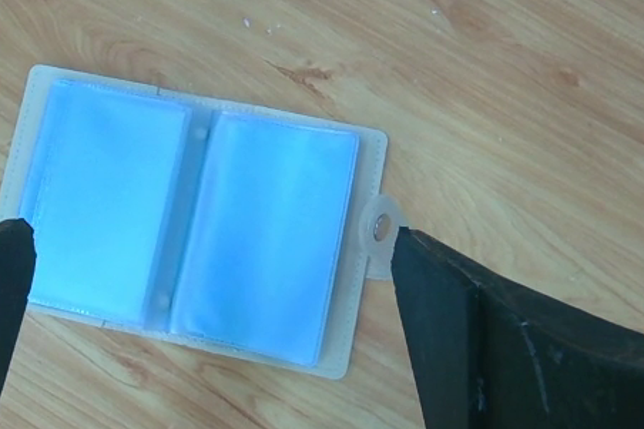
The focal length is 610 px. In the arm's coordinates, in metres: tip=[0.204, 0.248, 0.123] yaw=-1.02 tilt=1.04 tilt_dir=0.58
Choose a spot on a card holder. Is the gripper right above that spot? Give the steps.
Card holder: at (201, 203)
Going straight down, the gripper lands at: (236, 247)
Offset right in the picture ≈ -0.015 m
Offset up in the picture ≈ 0.018 m
Picture right, in the arm's axes = (cos(yaw), sin(yaw)) = (cos(-1.02), sin(-1.02)) = (0.523, -0.852)
Picture up, in the arm's axes = (-sin(yaw), cos(yaw)) = (0.852, 0.523)
Move = offset right × picture right + offset up × picture up = -0.015 × (0.523, -0.852) + 0.018 × (0.852, 0.523) = (0.007, 0.022) m
Goal = tip + move = (0.204, 0.248) + (0.007, 0.022) = (0.211, 0.270) m
Length of the move = √(0.007² + 0.022²) = 0.023 m
Lined up (within 0.02 m)? 0.023 ≥ 0.02, so no
